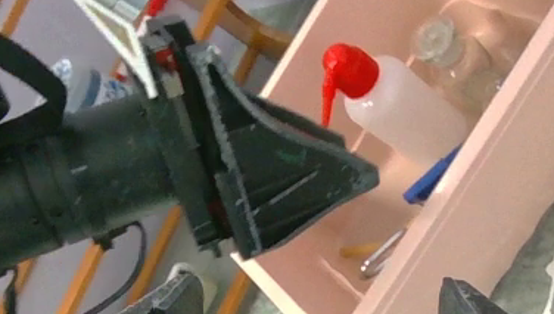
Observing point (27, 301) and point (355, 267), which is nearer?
point (355, 267)

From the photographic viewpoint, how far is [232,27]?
739mm

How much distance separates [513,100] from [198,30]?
1.130 feet

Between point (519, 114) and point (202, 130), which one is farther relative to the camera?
point (519, 114)

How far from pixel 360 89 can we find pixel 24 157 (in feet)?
0.844

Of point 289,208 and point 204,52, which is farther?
point 289,208

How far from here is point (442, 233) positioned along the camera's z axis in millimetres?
370

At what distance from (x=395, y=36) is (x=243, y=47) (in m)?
0.279

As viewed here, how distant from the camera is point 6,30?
62.8 cm

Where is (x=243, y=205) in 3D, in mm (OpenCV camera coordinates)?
(-15, 23, 295)

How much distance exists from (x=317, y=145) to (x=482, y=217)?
14.5cm

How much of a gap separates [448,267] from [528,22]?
0.220 metres

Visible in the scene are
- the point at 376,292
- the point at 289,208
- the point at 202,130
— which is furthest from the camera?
the point at 376,292

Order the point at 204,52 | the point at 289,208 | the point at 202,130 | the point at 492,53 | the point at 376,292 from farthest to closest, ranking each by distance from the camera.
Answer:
the point at 492,53 > the point at 376,292 > the point at 289,208 > the point at 202,130 > the point at 204,52

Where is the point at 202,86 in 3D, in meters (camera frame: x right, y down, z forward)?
(-0.030, -0.029, 0.276)

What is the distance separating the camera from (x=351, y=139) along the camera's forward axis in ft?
1.854

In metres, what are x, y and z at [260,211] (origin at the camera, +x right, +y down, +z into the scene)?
(-0.007, 0.026, 0.308)

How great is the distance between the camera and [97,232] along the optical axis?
29.8 cm

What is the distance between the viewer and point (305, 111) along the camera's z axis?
0.532 metres

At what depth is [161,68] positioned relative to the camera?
286 mm

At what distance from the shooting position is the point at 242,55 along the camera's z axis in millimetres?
795

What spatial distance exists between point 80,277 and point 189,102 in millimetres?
357

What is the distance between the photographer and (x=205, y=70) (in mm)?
271
